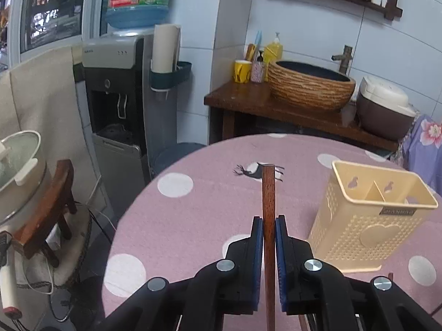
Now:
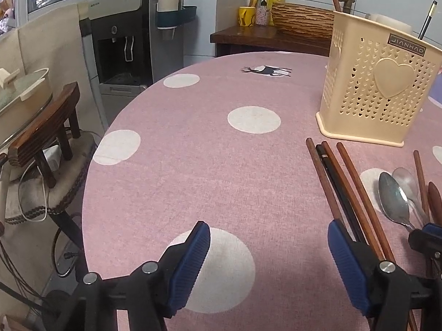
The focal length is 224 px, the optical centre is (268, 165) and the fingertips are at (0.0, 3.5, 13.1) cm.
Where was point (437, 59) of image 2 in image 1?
[425, 213]
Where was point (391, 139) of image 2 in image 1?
[369, 267]
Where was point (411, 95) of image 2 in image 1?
[393, 240]
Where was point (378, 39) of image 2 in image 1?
[370, 213]
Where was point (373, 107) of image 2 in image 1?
[355, 254]
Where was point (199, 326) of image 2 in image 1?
out of view
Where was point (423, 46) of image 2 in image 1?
[414, 208]
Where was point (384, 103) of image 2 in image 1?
[366, 250]
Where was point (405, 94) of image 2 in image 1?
[388, 241]
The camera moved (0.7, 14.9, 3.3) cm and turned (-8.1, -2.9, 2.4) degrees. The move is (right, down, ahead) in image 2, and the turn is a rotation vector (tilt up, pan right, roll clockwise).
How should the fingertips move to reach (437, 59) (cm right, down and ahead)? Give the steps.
Match in image 1: (425, 213)
Lens distortion: too large to triangulate
Estimated depth ≈ 18.9 cm
Right of the camera ≈ 20.4 cm
Down from the camera ≈ -12.9 cm
Offset = (right, down, depth) − fingertips = (20.4, -12.9, 18.9) − (0.0, 3.5, 13.1) = (20.4, -16.4, 5.8) cm
Would closing now pinch that exact spot? no
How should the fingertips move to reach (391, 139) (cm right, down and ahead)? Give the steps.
Match in image 1: (369, 267)
Lens distortion: too large to triangulate
Estimated depth ≈ 28.4 cm
Right of the camera ≈ 17.5 cm
Down from the camera ≈ -3.7 cm
Offset = (right, down, depth) − fingertips = (17.5, -3.7, 28.4) − (0.0, 3.5, 13.1) = (17.5, -7.2, 15.3) cm
Would closing now pinch that exact spot? no
